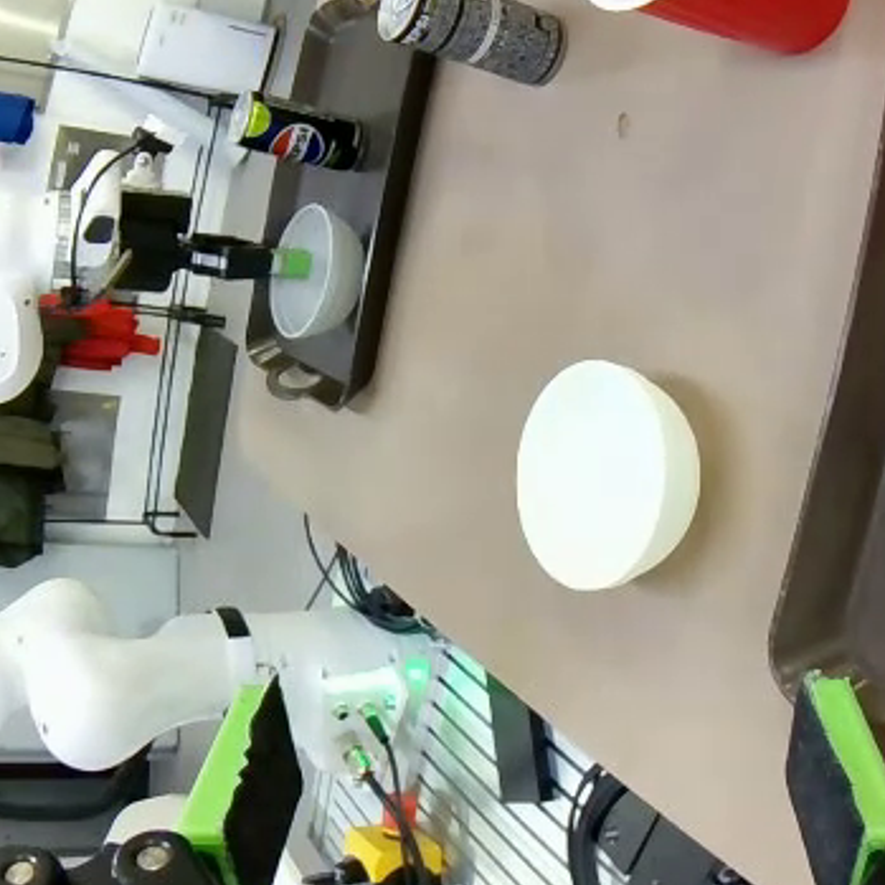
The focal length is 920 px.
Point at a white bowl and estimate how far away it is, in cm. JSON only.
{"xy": [609, 447], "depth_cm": 45.4}
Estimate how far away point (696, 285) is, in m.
0.46
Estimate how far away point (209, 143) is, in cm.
381.3
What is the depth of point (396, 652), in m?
0.94
